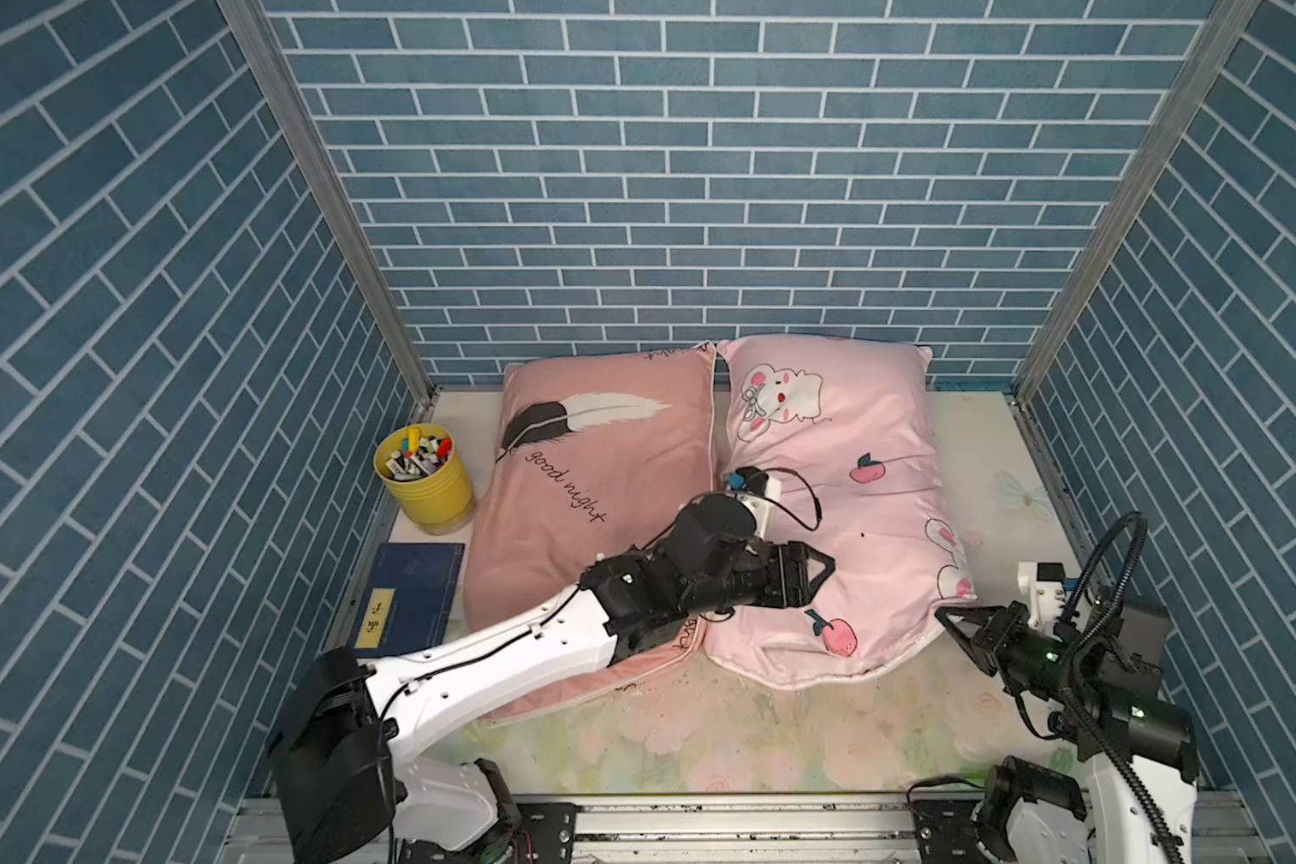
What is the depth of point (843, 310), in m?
1.130
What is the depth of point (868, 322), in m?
1.149
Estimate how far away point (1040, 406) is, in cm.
122.9
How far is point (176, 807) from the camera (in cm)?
68.1
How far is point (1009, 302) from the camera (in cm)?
112.5
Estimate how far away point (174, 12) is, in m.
0.675
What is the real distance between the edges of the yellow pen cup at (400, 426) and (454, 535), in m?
0.192
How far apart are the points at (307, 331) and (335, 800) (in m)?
0.730
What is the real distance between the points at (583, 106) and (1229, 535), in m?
1.010
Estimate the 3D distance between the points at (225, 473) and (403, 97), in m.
0.542
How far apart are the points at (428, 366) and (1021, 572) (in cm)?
107.6
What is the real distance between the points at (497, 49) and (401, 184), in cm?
26.3
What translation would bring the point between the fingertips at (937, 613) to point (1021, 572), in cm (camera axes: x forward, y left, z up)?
-2.9, -8.6, 5.5
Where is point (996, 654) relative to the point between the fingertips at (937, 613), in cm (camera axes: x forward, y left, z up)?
-10.6, -2.1, -1.4
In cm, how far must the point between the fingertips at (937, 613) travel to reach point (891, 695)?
17.3
